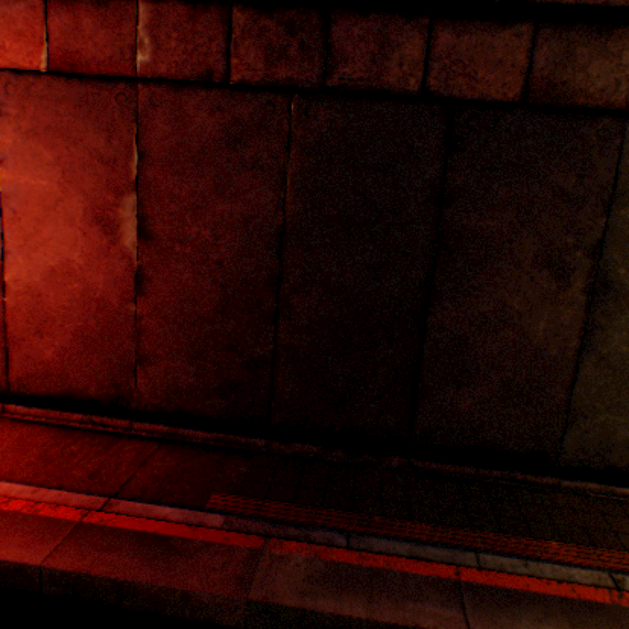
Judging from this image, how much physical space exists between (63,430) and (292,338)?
3608 mm

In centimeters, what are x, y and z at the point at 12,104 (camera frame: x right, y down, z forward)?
(-402, -282, 645)

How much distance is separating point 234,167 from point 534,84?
12.5ft

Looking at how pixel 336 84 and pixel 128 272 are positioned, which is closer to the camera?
pixel 336 84

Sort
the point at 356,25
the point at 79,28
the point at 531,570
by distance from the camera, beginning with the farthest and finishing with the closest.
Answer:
the point at 79,28, the point at 356,25, the point at 531,570

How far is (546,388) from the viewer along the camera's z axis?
255 inches

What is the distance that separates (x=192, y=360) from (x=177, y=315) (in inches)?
27.2

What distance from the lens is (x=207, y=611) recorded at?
4700 millimetres

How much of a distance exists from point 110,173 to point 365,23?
3.82m

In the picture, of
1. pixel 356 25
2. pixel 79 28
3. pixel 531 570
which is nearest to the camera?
pixel 531 570

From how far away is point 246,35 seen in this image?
5.82m

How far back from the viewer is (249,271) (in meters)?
6.59

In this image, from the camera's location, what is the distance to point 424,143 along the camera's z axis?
5915 millimetres

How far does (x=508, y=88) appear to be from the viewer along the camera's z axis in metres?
5.60

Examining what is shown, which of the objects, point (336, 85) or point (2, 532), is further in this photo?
point (336, 85)

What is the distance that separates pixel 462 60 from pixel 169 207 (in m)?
4.15

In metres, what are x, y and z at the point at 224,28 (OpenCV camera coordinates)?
(-1.12, -3.54, 5.85)

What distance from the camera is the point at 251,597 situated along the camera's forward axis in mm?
4602

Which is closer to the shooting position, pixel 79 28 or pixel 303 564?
pixel 303 564

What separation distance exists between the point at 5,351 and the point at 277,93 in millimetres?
5507

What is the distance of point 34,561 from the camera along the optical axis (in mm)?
4838

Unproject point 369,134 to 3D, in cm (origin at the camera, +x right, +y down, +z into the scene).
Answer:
(69, -226, 596)

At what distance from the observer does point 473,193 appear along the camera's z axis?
597 centimetres
